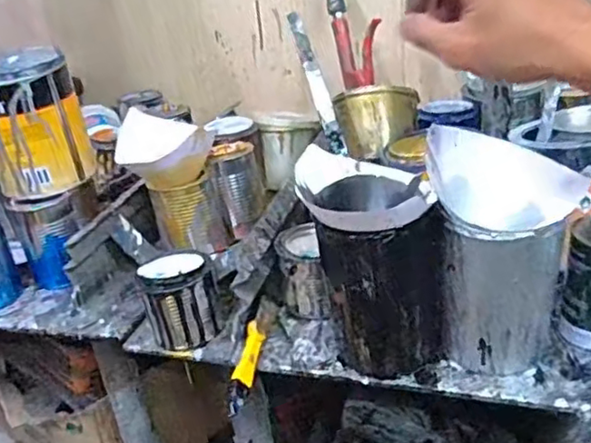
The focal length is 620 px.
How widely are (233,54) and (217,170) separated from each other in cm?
32.0

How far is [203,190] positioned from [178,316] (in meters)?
0.15

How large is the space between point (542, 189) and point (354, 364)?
21.8 centimetres

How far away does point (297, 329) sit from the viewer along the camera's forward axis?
0.61 m

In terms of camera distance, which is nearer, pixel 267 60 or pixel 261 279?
pixel 261 279

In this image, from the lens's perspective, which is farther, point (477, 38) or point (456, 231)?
point (456, 231)

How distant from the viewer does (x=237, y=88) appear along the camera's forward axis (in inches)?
39.14

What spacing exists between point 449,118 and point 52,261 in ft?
1.61

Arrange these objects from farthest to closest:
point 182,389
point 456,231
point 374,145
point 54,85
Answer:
point 182,389 > point 374,145 > point 54,85 > point 456,231

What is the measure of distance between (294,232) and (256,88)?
16.84 inches

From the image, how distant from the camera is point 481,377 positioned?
1.719ft

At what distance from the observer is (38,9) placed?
3.372 feet

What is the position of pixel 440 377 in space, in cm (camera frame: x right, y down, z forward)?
(12.4, 13.3, 53.4)

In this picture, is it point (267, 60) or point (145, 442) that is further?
point (267, 60)

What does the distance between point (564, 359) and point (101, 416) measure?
0.56 m

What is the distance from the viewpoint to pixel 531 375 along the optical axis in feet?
1.72

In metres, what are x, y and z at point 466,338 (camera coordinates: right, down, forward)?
(0.143, 0.098, 0.523)

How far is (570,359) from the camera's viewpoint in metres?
0.53

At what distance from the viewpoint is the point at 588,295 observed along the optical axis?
1.701 feet

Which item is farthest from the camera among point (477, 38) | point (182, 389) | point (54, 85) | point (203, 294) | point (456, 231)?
point (182, 389)

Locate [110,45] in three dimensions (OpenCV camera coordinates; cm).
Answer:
(-30.6, -29.0, 103.0)

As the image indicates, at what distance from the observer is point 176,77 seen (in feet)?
3.34

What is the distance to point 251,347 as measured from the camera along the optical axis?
0.58m
